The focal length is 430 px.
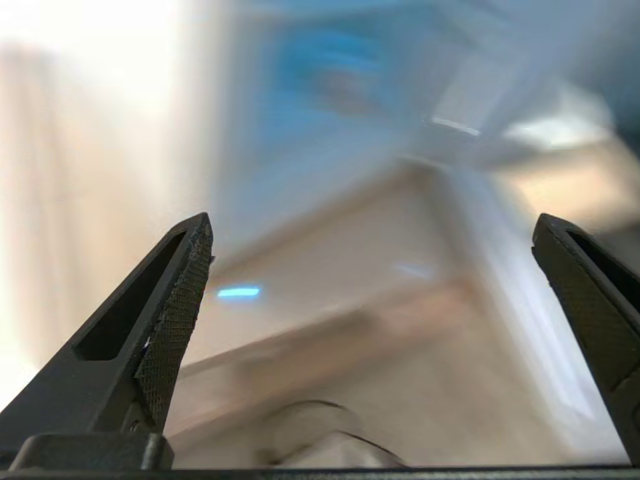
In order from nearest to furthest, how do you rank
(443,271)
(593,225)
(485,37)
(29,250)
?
(29,250)
(485,37)
(443,271)
(593,225)

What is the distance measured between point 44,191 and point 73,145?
0.201 feet

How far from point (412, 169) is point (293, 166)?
17.4cm

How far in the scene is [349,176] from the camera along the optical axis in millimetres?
488

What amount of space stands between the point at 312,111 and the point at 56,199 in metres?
0.285

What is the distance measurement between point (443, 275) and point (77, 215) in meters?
0.398

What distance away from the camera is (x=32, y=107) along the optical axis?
47.5cm

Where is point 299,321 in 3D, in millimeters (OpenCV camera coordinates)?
(-20, 82, 439)

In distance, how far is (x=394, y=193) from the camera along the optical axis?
0.562m

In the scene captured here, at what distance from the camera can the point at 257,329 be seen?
422mm

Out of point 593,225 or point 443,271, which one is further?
point 593,225

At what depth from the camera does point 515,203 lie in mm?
619

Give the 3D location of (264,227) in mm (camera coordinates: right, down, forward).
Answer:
(-54, -12, 434)

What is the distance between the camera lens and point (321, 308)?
45.2cm

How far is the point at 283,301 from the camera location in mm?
443

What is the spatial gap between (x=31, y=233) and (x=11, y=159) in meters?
0.084

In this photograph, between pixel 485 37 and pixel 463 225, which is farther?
pixel 463 225

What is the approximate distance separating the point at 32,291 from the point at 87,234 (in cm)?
7.1

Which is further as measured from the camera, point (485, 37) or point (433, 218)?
point (433, 218)

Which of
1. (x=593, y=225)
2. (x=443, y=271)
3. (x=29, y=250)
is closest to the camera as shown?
(x=29, y=250)

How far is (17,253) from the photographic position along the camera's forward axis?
396 millimetres

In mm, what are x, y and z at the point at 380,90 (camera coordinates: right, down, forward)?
(79, -195, 571)

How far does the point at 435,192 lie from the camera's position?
58.5 centimetres
